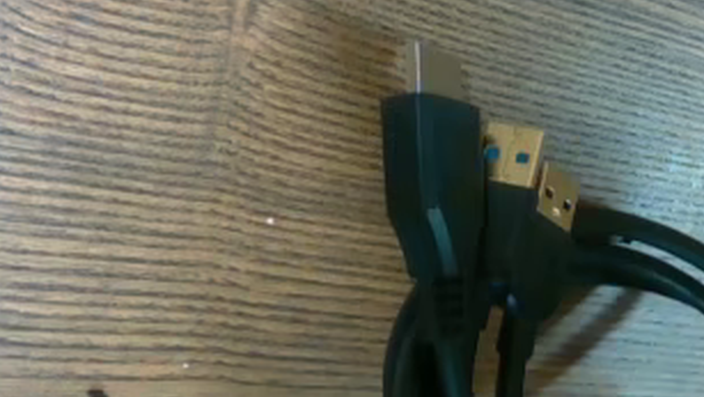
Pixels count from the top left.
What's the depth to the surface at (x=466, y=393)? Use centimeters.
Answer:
approximately 12.9 cm
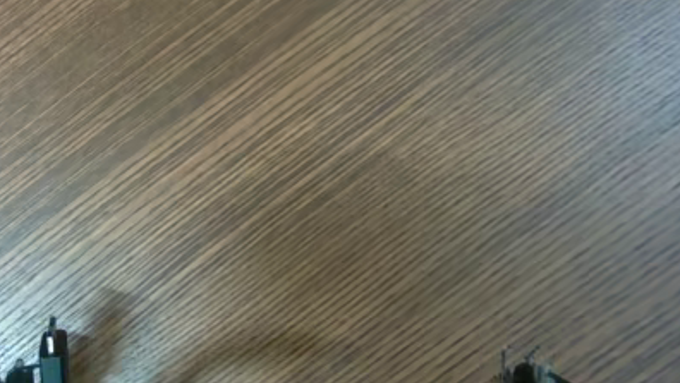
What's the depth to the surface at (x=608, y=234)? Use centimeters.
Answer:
approximately 19.8 cm
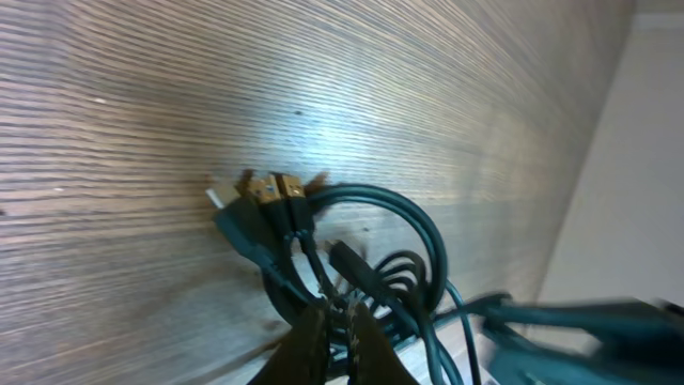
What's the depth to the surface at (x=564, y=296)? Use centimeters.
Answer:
approximately 75.6 cm
